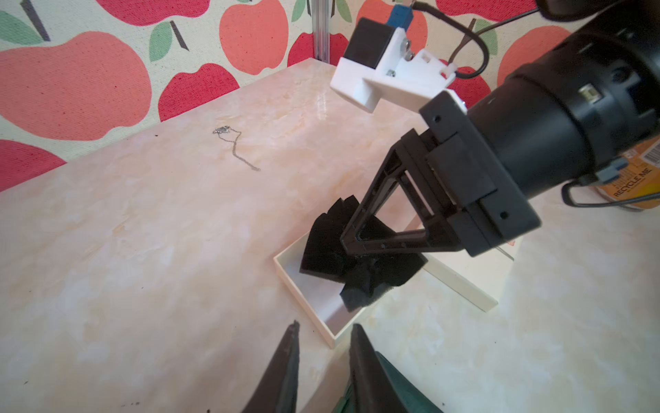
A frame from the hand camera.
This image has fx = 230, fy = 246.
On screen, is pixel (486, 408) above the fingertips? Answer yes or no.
No
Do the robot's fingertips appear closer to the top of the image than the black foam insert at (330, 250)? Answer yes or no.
No
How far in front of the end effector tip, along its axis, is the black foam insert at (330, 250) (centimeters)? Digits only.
8.1
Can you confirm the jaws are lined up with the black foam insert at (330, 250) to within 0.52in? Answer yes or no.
No
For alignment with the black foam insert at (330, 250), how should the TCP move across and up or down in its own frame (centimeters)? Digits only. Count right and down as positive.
0.4, 2.4
